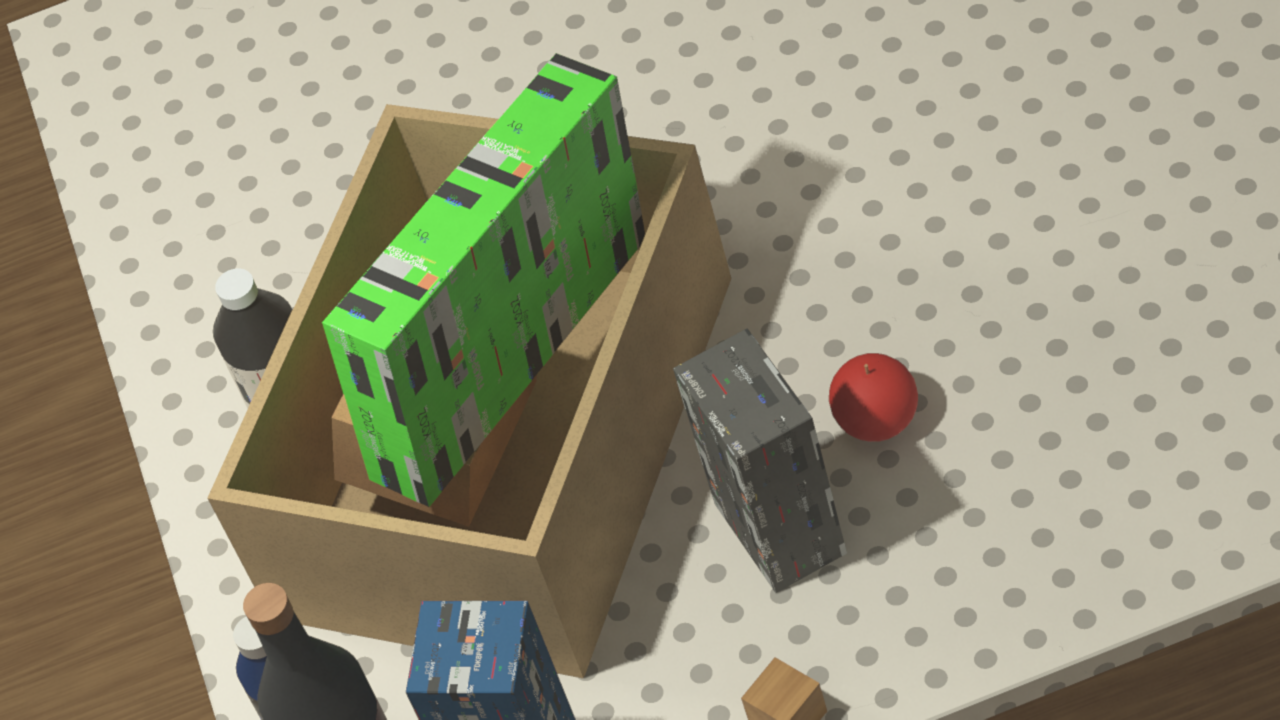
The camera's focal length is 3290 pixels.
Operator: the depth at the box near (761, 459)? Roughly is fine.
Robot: It's 8 ft away.
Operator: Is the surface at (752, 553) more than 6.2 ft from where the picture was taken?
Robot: Yes
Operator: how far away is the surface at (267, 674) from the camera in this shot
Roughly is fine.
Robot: I'd say 7 ft.
